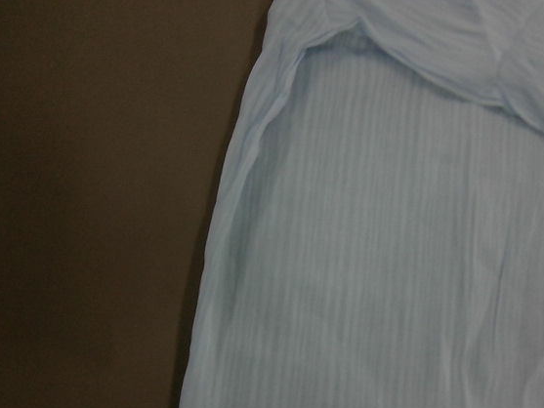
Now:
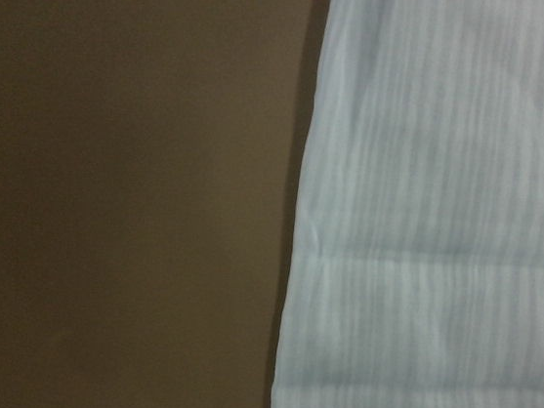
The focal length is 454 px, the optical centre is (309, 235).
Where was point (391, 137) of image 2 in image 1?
[244, 363]
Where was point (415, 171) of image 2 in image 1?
[261, 385]
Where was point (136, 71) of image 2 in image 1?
[53, 324]
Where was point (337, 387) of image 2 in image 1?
out of view
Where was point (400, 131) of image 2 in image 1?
[251, 358]
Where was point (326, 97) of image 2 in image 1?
[199, 337]
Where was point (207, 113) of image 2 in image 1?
[110, 353]
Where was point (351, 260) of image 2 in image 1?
out of view
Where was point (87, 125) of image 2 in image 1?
[11, 367]
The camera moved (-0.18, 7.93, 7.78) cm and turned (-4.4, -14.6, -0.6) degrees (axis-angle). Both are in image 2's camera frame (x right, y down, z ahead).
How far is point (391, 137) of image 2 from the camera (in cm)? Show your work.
Match in image 1: (244, 363)
Lens distortion: small
With the camera's turn undone = (244, 363) rotated by (4.4, 14.6, 0.6) degrees = (359, 325)
Parallax in y = 325 − 137 = 188 px
Pixels from centre = 325 − 235 = 90 px
Depth = (focal length × move down − pixels from centre × move ahead) / parallax = (454 × 7.93 − 90 × 7.78) / 188 = (3600.22 − 700.2) / 188 = 2900.02 / 188 = 15.4 cm
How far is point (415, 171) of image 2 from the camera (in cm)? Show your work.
Match in image 1: (261, 385)
Lens distortion: small
With the camera's turn undone = (261, 385) rotated by (4.4, 14.6, 0.6) degrees = (376, 348)
Parallax in y = 348 − 171 = 177 px
Pixels from centre = 348 − 235 = 113 px
Depth = (focal length × move down − pixels from centre × move ahead) / parallax = (454 × 7.93 − 113 × 7.78) / 177 = (3600.22 − 879.14) / 177 = 2721.08 / 177 = 15.4 cm
